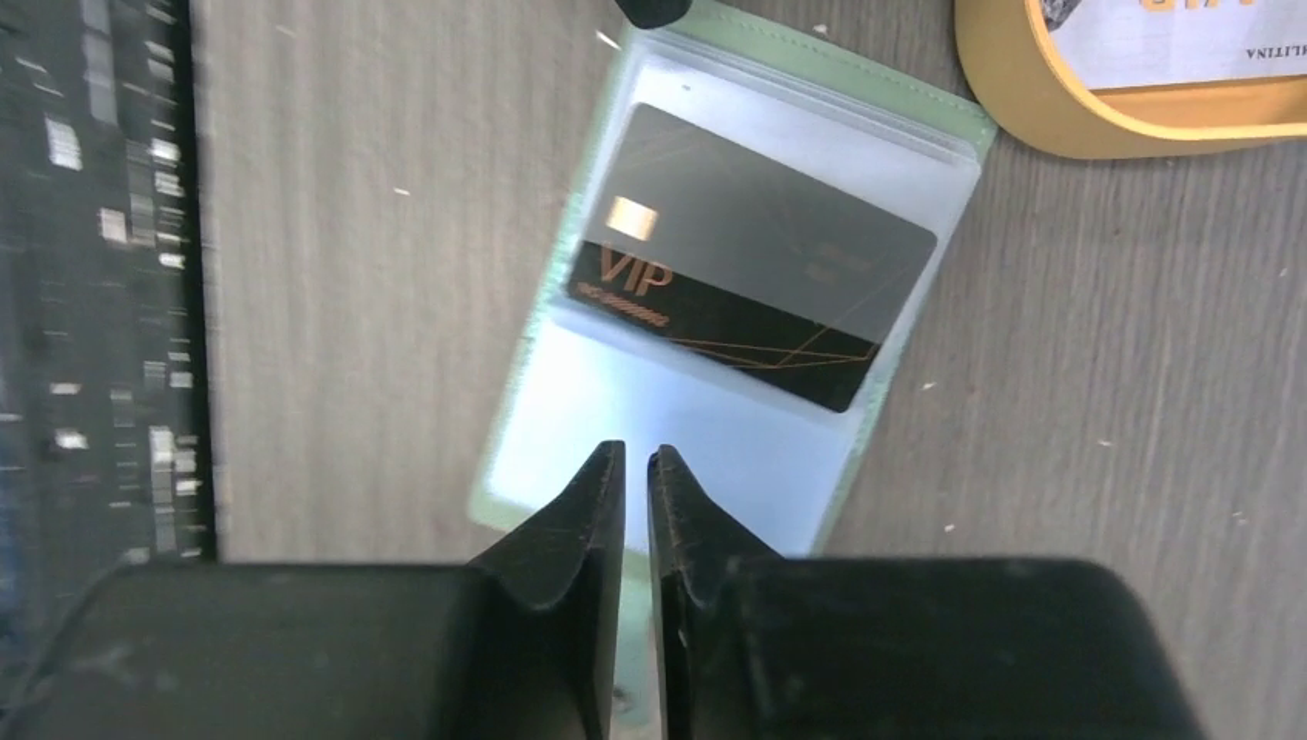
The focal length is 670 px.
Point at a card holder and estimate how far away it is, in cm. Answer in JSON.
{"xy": [663, 417], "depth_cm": 19.0}
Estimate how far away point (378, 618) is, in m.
0.032
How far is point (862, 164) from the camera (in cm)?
16.9
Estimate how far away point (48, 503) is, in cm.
20.8
